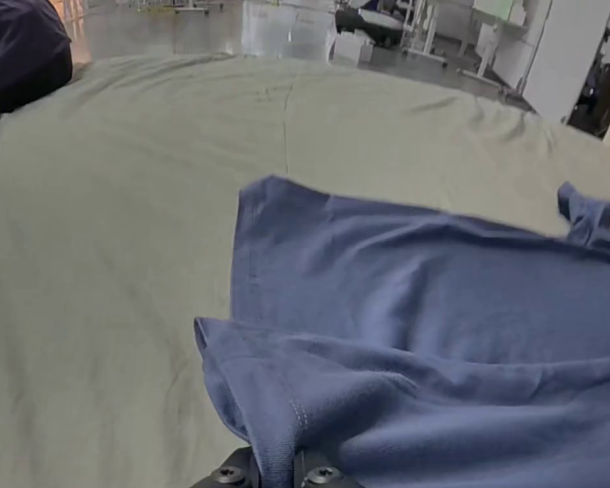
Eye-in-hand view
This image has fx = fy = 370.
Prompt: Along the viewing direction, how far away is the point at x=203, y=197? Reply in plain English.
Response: As far as I can tell, the point at x=203, y=197 is 39.4 centimetres from the camera.

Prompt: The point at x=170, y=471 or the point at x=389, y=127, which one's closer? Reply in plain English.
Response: Of the point at x=170, y=471 and the point at x=389, y=127, the one nearer the lens is the point at x=170, y=471.

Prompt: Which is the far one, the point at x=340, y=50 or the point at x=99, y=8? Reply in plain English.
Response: Depth comparison of the point at x=340, y=50 and the point at x=99, y=8: the farther is the point at x=99, y=8.

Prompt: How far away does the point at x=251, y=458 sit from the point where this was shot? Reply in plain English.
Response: From the viewpoint of this photo, the point at x=251, y=458 is 9.2 centimetres away.

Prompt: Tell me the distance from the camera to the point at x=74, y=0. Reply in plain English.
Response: The distance from the camera to the point at x=74, y=0 is 438.5 centimetres.

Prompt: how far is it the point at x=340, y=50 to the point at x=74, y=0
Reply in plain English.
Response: Straight-line distance, the point at x=340, y=50 to the point at x=74, y=0: 481.4 centimetres.

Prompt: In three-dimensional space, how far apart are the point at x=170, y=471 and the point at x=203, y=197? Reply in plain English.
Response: A straight line from the point at x=170, y=471 to the point at x=203, y=197 would be 28.4 centimetres long.

